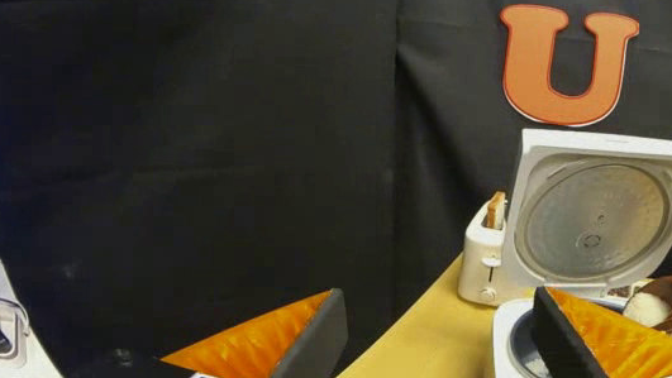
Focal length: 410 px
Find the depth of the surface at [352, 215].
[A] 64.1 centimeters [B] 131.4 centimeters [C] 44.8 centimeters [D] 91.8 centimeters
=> D
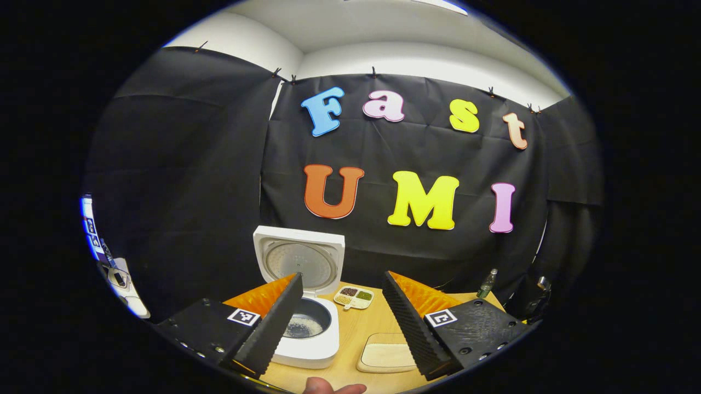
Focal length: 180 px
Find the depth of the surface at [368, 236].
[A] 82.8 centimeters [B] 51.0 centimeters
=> A
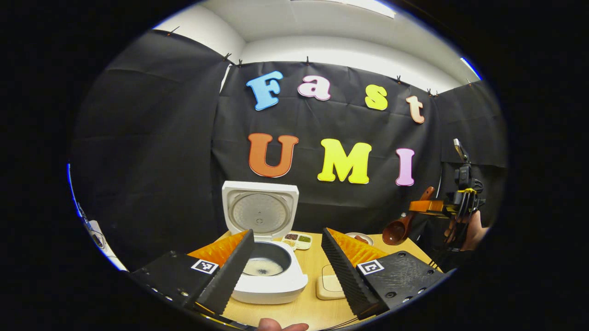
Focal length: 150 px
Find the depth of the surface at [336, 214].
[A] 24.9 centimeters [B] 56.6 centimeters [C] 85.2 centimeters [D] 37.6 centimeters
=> C
